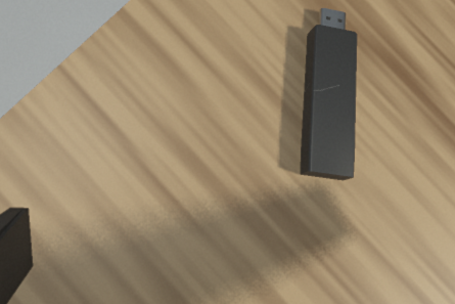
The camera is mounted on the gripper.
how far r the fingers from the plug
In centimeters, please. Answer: Something like 4 cm.
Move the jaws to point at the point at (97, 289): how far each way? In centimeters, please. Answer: Approximately 4 cm to the left and 2 cm down.
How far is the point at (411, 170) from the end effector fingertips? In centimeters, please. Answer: 6 cm, roughly.
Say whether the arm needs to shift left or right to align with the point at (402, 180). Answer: Should be right.
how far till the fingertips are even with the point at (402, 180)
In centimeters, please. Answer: Roughly 4 cm ahead of the tips.
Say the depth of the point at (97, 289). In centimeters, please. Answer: It's 12 cm away.
